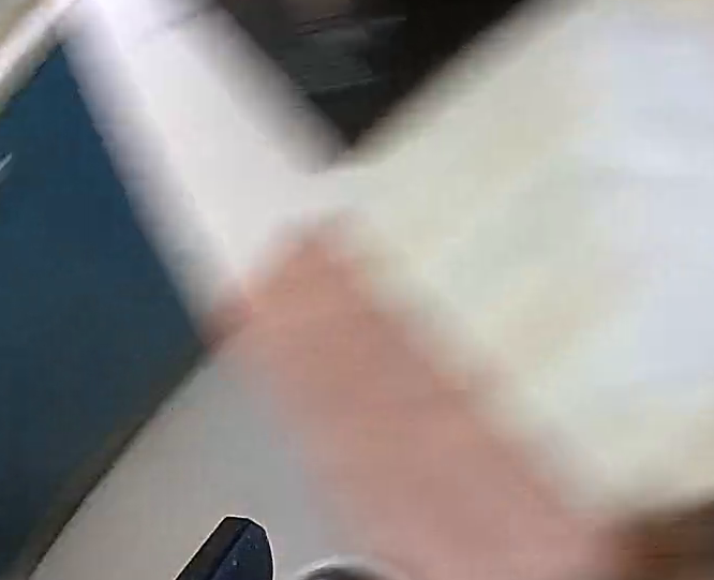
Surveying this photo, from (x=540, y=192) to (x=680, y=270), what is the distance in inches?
3.09

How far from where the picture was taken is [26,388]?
3.935ft

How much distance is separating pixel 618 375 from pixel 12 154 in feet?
3.248

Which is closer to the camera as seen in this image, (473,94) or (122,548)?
(473,94)

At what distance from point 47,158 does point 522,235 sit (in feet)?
3.018

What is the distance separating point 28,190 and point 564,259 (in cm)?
96.8

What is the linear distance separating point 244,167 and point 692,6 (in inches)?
11.29

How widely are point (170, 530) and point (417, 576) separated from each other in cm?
124.7

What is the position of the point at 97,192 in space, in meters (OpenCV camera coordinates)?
(-0.453, -0.167, 1.066)

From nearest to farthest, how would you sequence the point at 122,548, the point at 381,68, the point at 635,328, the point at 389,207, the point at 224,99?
the point at 635,328 → the point at 389,207 → the point at 381,68 → the point at 224,99 → the point at 122,548

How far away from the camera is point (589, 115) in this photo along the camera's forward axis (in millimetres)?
307

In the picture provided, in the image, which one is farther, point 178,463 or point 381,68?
point 178,463

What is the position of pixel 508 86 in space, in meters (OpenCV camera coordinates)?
(0.078, -0.111, 0.341)

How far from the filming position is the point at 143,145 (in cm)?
51.5

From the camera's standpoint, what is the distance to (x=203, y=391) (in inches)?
57.42

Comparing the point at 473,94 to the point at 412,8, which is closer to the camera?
the point at 473,94

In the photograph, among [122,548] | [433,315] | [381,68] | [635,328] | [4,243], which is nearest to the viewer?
[635,328]

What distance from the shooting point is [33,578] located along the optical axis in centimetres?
153.0

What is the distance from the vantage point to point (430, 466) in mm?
271

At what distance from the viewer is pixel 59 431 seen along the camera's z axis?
1316 mm

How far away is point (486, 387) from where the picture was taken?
10.70 inches

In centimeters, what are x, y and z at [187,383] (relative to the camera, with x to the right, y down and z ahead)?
(-39.7, 20.3, 147.9)

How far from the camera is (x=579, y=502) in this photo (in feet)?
0.762
